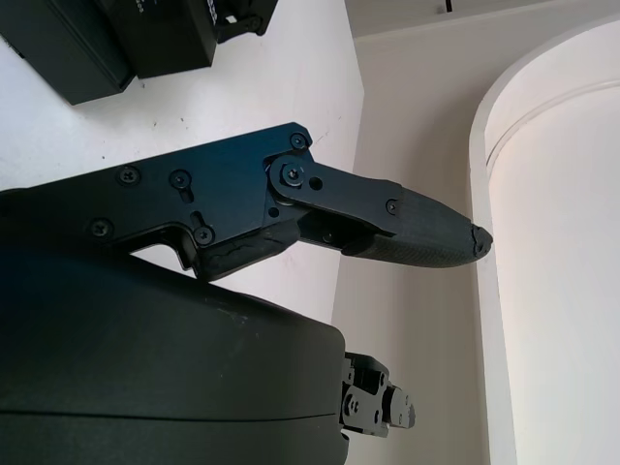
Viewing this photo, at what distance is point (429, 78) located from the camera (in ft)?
3.933

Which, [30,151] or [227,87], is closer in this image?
[30,151]

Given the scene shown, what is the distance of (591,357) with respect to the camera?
2.333 ft

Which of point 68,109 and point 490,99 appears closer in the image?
point 68,109

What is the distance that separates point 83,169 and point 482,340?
0.639 metres

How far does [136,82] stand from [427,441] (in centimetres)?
78.1

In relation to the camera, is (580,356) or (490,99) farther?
(490,99)

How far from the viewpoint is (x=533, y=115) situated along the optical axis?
1011 millimetres

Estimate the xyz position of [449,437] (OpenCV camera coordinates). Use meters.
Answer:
(0.254, 0.396, 0.733)

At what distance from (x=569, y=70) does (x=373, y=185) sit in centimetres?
114.8

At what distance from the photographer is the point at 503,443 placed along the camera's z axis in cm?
57.0

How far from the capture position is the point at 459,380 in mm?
774

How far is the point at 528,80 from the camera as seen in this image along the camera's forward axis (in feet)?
3.090

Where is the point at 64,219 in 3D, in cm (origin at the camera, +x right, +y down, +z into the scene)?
(-4.6, -0.2, 6.8)

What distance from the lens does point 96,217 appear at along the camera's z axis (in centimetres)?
7.1

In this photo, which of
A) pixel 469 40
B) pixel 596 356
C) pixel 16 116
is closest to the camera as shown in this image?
pixel 16 116

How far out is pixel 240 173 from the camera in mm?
85

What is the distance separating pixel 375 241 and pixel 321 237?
1.5 centimetres

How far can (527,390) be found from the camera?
0.715 m

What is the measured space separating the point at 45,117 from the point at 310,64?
426 millimetres

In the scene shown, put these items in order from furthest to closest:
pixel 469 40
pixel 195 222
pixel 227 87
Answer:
1. pixel 469 40
2. pixel 227 87
3. pixel 195 222

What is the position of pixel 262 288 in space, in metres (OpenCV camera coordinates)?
(-0.063, 0.061, 0.426)

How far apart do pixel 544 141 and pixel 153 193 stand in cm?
111.0
